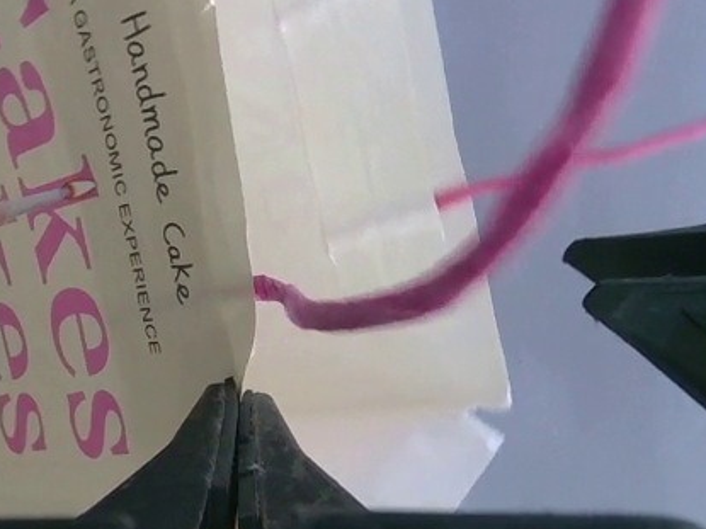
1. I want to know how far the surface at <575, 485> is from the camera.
839 mm.
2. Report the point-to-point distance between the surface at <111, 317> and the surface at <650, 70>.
768 mm.
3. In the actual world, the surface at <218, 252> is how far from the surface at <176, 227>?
12 mm.
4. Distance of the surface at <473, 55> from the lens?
896 mm.
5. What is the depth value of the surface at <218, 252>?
149 mm.
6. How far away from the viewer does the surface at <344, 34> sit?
276 mm.
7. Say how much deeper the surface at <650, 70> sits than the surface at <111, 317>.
648 mm.
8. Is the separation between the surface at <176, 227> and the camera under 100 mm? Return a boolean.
False
